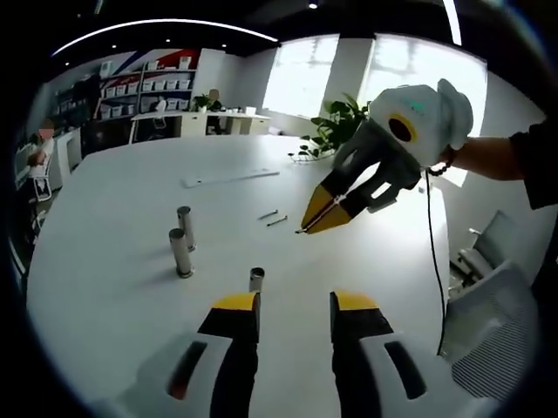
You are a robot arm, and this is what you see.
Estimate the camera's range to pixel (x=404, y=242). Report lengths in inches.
Maybe 15.6 inches.
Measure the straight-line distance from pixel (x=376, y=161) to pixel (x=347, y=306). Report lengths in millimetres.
They're about 140 millimetres apart.
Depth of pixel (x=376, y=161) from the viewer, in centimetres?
Somewhere near 16.5 centimetres.
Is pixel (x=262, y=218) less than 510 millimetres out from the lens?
yes
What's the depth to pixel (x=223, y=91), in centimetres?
Pixel (x=223, y=91) sits about 415.3 centimetres away.
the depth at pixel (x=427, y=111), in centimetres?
Somewhere near 8.6 centimetres.
